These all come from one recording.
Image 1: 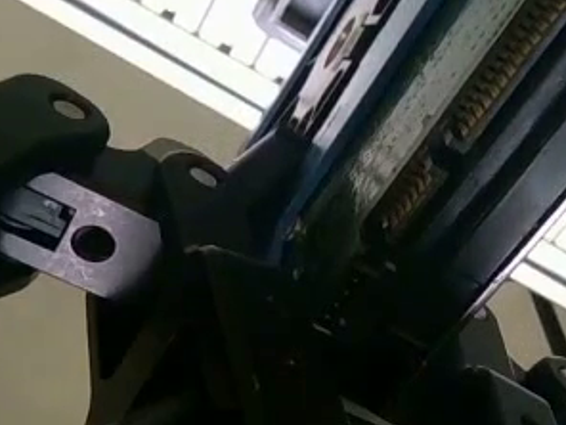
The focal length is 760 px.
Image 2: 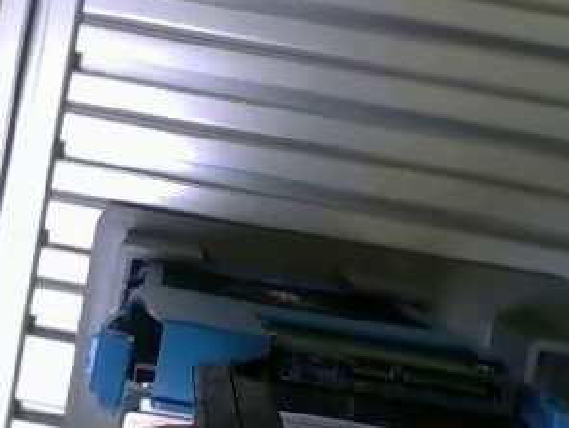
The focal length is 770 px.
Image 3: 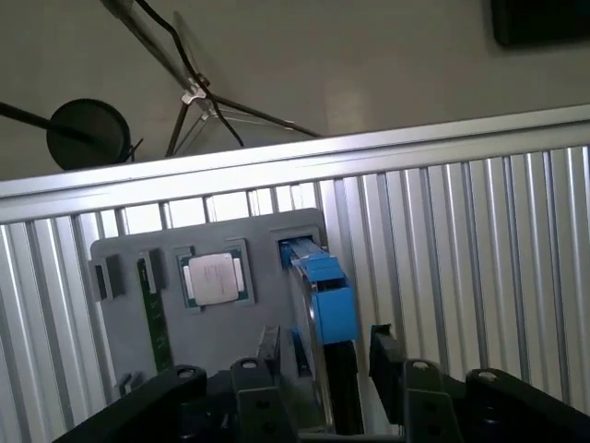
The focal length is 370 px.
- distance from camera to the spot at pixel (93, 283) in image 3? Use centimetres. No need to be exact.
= 30
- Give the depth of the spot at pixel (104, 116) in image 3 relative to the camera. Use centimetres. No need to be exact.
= 107
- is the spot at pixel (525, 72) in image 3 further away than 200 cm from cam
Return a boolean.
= false
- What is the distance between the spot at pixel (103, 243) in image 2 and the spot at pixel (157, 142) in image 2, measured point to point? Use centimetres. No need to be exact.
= 5
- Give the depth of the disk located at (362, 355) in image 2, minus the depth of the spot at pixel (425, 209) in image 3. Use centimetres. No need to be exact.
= -15
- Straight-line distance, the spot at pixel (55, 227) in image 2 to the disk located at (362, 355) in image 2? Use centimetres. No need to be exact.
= 19
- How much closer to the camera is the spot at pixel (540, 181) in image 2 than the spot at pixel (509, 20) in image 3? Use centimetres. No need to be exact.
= 77
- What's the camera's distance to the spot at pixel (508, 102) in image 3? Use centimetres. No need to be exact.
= 121
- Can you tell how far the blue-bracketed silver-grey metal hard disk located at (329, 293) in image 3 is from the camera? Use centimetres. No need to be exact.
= 18
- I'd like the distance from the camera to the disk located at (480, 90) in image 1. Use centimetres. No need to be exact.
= 11
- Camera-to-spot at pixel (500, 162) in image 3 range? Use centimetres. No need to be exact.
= 35
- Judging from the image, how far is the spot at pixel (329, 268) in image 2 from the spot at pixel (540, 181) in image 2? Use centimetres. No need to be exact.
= 11
